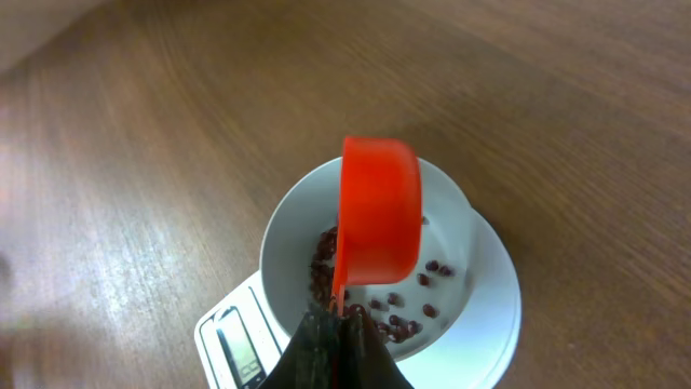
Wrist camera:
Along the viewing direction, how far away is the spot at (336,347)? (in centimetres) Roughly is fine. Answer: 8 centimetres
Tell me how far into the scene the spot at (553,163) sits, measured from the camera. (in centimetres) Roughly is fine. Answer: 27 centimetres
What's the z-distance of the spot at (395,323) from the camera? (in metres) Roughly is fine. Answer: 0.20 metres
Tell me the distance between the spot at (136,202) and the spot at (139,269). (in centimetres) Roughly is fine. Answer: 9 centimetres
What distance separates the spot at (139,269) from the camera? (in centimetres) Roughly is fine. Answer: 34 centimetres
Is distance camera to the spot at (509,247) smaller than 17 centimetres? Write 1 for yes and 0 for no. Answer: 0
